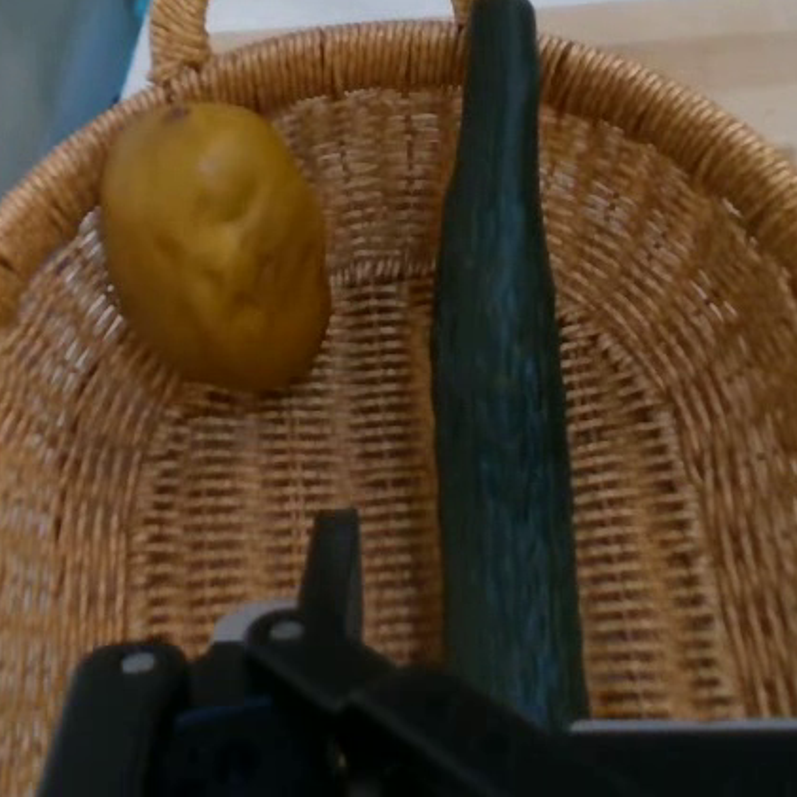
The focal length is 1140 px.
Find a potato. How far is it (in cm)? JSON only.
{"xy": [214, 245], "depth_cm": 30.7}
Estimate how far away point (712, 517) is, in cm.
33.2
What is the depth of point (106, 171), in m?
0.321
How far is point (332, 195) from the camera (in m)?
0.382
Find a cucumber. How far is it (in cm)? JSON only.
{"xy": [498, 362], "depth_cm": 29.5}
